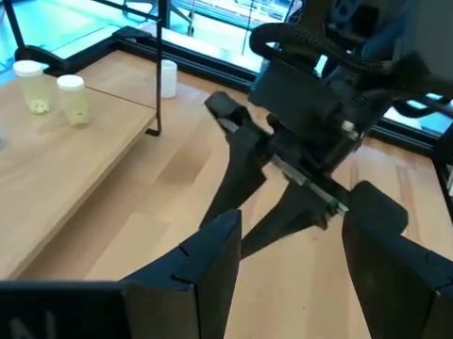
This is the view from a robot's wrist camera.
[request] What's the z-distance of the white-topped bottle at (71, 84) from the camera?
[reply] 34.9 cm
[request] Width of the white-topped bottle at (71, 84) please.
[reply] 2.8 cm
